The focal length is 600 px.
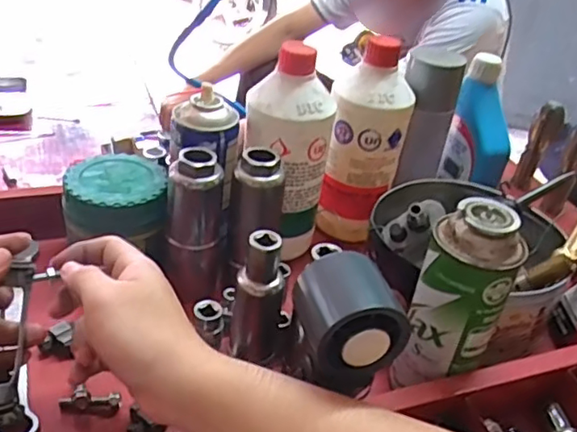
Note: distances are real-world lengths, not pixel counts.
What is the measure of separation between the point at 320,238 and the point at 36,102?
67.60 inches

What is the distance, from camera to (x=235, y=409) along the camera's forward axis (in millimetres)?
342

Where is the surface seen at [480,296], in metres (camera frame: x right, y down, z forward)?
(0.136, 0.057, 0.427)

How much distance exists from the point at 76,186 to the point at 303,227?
23.8 centimetres

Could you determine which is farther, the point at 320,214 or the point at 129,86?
the point at 129,86

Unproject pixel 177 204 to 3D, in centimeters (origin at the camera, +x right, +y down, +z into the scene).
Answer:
(-9.9, -1.0, 52.9)

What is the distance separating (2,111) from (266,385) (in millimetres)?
1977

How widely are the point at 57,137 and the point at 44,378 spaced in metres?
1.586

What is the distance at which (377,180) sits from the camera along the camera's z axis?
0.651 metres

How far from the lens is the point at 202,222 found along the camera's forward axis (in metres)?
0.544

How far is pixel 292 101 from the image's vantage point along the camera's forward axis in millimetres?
550

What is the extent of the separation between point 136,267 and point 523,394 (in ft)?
1.124

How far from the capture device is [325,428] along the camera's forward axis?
33.1 cm

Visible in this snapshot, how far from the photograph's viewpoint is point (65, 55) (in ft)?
8.289

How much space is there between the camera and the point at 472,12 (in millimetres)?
1220

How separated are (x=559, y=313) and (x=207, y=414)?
1.341 ft

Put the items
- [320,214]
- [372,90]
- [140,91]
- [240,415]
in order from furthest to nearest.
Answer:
[140,91], [320,214], [372,90], [240,415]

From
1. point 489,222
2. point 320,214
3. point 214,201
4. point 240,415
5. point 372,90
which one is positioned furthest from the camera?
point 320,214

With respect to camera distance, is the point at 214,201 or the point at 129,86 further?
the point at 129,86

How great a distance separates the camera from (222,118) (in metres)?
0.564

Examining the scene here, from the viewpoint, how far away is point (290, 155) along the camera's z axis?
57.1 centimetres

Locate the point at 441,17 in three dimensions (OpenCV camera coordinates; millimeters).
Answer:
(322, -419, 1265)

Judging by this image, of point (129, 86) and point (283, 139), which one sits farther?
point (129, 86)
